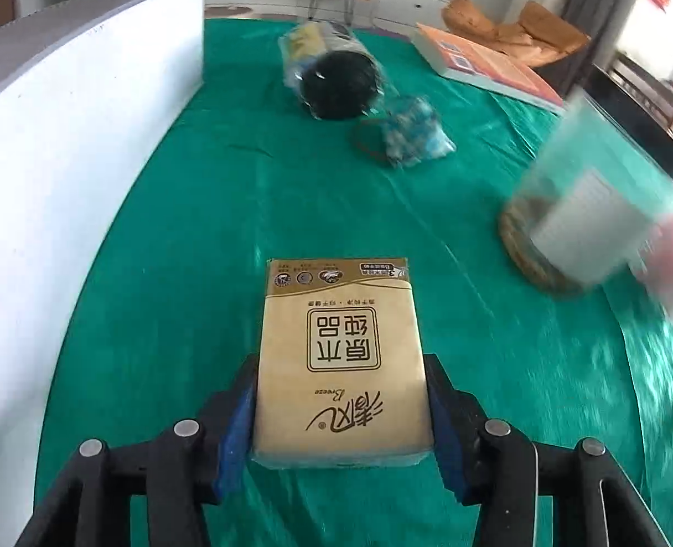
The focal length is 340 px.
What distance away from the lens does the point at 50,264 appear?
101mm

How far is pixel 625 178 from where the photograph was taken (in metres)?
0.111

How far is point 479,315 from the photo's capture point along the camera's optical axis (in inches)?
6.11

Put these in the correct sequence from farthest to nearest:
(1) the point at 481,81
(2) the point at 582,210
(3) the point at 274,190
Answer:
(1) the point at 481,81
(3) the point at 274,190
(2) the point at 582,210

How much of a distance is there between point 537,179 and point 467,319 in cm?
8.6

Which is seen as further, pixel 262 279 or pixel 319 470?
pixel 262 279

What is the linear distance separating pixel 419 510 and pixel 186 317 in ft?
0.391

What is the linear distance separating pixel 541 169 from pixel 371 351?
13.7cm

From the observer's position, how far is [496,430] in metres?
0.072

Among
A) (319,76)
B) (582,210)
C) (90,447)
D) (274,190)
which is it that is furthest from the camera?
(319,76)

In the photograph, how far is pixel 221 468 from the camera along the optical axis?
0.210 feet

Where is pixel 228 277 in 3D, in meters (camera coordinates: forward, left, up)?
(0.145, 0.047, -0.002)

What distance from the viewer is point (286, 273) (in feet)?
0.387

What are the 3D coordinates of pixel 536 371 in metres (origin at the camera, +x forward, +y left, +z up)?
(0.142, -0.098, -0.048)

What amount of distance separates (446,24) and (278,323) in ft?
6.846

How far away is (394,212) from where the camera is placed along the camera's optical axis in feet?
0.608

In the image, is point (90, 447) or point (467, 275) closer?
point (90, 447)

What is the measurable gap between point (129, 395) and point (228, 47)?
1.149ft

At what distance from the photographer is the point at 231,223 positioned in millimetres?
162

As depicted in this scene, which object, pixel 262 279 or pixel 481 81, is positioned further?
pixel 481 81

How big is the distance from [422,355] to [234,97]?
0.777 ft

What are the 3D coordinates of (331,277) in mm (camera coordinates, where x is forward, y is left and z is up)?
(116, 2, -1)

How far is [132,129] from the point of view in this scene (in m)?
0.151
